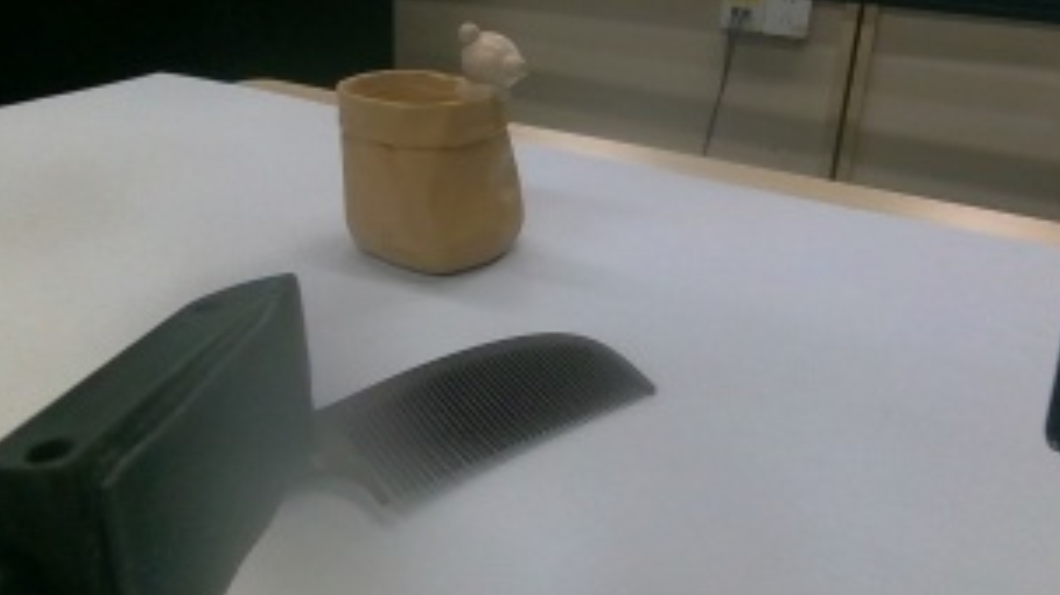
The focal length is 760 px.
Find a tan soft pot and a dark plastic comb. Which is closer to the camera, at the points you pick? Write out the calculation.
Tan soft pot: at (425, 141), depth ≈ 32.0 cm
Dark plastic comb: at (463, 411), depth ≈ 24.7 cm
Comparison: 24.7 < 32.0
Closer: dark plastic comb
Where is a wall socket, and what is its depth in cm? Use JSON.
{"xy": [774, 15], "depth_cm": 145.3}
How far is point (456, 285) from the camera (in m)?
0.336
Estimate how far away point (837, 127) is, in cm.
151.1
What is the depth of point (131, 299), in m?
0.316
